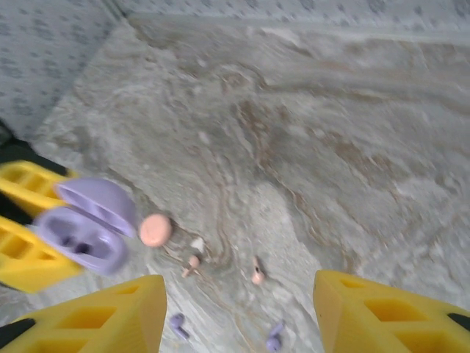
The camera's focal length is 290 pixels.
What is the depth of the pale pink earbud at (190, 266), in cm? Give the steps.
True size ≈ 2.8 cm
Endpoints: (187, 275), (196, 256)
Size in the image = √((196 - 187)² + (275 - 256)²) = 21 px
Distance from the camera = focal length × true size / size in the image = 290 × 2.8 / 21 = 38.7 cm
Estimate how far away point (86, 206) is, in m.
0.150
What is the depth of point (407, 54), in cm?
42.0
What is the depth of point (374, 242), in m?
0.332
